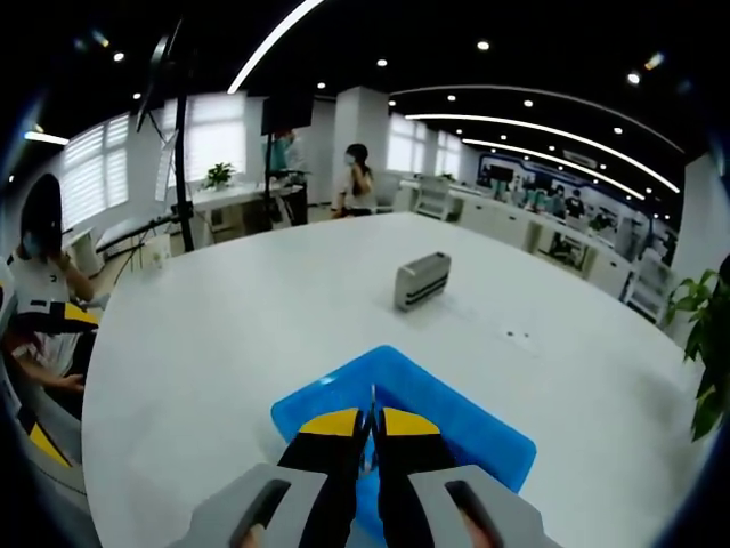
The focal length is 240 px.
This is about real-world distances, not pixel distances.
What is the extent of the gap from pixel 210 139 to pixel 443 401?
4798mm

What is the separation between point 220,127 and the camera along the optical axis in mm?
2930

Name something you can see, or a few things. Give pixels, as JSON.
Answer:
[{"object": "tweezers", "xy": [373, 400]}]

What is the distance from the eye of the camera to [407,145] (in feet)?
16.547

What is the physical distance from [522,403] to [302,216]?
106.24 inches

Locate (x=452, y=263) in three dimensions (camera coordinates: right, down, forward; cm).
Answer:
(20.5, -6.9, 55.9)

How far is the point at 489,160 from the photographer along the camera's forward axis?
5.137 m

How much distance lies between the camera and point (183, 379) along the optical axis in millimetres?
203

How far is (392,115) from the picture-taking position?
14.904 ft

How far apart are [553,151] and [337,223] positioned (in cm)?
610.5

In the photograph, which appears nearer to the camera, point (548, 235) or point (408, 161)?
point (548, 235)

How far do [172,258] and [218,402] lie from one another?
518 millimetres

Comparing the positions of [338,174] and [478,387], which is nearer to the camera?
[478,387]

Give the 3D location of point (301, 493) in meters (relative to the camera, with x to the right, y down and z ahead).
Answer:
(-0.017, 0.051, 0.043)

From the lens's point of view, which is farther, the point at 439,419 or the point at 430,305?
the point at 430,305

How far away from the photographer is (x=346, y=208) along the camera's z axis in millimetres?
2218

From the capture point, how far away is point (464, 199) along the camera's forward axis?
241.5cm

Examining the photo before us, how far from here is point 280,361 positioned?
10.05 inches
